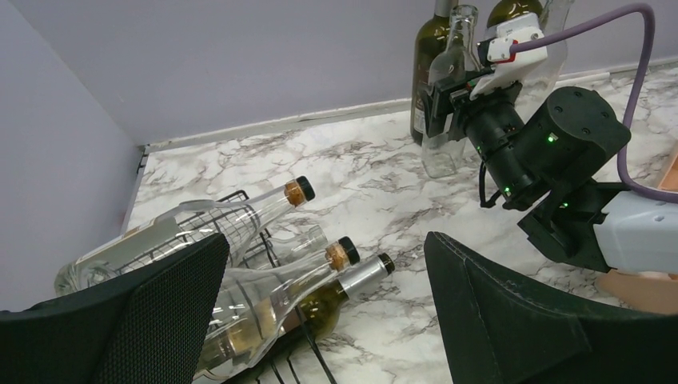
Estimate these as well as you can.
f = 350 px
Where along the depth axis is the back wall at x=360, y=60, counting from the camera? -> approx. 24.7 inches
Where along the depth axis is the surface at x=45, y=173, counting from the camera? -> approx. 19.4 inches
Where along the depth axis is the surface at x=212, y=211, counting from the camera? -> approx. 14.7 inches
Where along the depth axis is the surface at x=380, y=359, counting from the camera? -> approx. 16.5 inches
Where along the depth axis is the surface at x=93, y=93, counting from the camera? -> approx. 24.2 inches
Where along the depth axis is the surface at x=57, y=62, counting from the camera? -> approx. 21.6 inches
